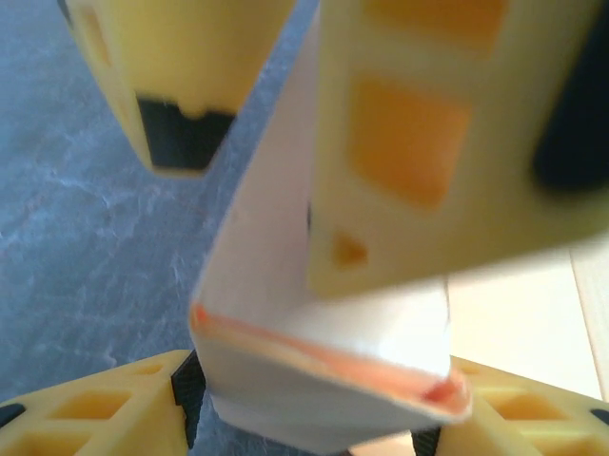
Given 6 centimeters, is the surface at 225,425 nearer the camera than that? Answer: Nope
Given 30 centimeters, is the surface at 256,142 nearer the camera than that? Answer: Yep
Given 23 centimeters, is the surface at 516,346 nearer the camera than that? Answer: Yep
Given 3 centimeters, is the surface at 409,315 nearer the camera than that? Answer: Nope
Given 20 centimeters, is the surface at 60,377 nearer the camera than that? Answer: Yep
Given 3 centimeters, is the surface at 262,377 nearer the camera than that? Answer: Nope
